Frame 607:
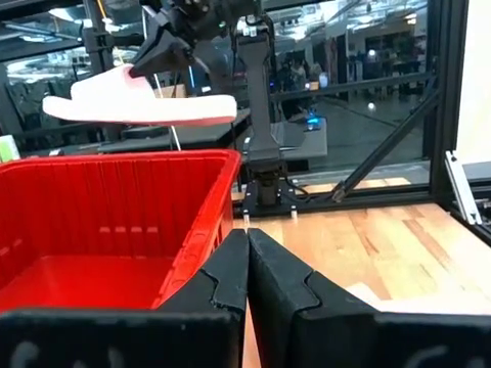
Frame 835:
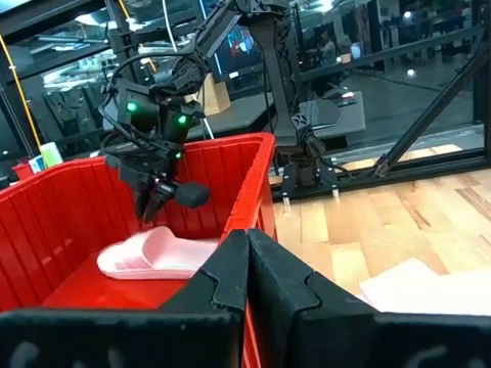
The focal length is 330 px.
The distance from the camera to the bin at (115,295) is 53.7 cm.
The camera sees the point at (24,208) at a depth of 53.4 cm.
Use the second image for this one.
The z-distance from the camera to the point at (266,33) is 65.1 cm.
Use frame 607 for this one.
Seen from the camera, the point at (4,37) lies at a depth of 309.2 cm.
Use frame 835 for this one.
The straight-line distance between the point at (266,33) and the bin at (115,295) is 55.7 cm.
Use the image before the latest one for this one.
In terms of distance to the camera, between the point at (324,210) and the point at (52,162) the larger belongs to the point at (324,210).
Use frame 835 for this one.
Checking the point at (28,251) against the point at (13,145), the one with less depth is the point at (28,251).
